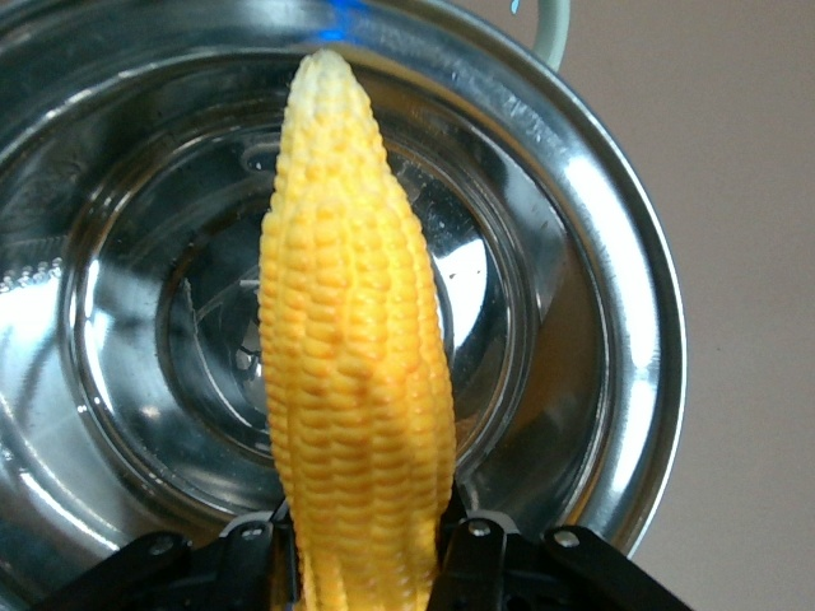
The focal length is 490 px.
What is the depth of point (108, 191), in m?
0.172
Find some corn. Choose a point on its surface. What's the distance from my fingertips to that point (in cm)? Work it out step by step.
Where the fingertips would meet: at (378, 486), depth ~ 16.4 cm
Corn: at (357, 344), depth ~ 11.0 cm
Ahead = object depth - fingertip depth = 11.0 - 16.4 = -5.4 cm
Right of the fingertips ~ -0.1 cm
Down from the fingertips ~ -5.2 cm
Total distance = sqrt(ahead**2 + right**2 + down**2) = sqrt((-5.4)**2 + (-0.1)**2 + (-5.2)**2) = 7.5 cm
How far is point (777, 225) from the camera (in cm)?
29.2
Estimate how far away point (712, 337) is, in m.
0.302
